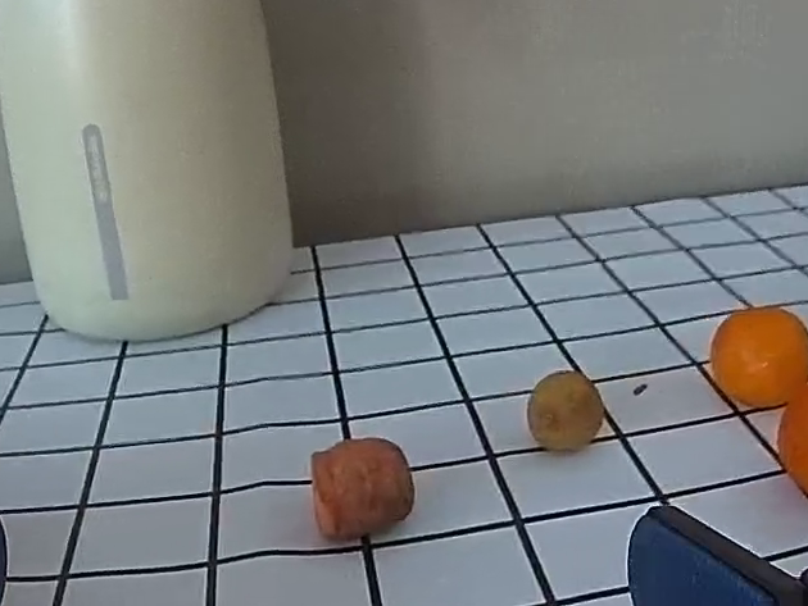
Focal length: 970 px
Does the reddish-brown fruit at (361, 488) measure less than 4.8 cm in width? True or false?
true
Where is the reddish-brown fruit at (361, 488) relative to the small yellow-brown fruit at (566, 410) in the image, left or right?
left
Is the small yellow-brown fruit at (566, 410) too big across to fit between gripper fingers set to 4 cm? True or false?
false
